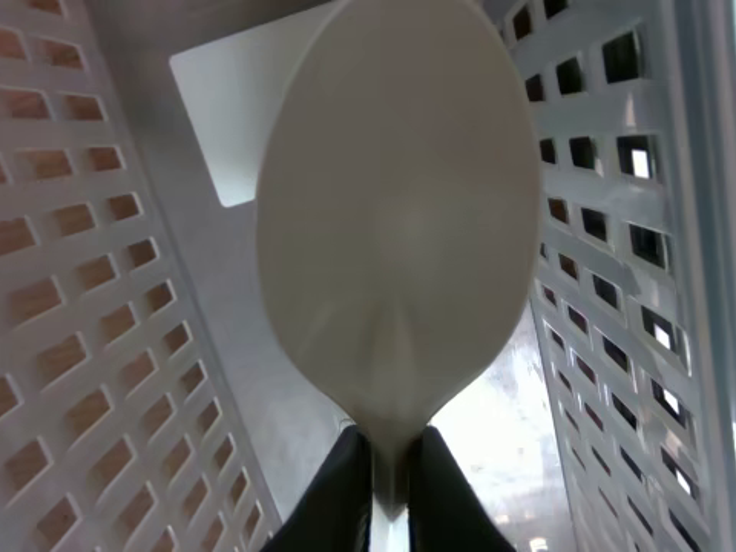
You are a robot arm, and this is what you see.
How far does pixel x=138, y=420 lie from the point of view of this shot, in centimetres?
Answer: Its depth is about 12.4 cm.
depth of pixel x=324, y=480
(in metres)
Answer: It's about 0.070 m away.
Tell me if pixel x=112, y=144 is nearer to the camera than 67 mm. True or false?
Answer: false
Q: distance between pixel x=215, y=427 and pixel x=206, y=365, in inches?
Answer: They're about 0.8 in apart.
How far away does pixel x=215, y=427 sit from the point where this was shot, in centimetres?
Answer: Close to 15.6 cm.
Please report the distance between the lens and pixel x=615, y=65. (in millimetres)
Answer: Somewhere near 72 mm.
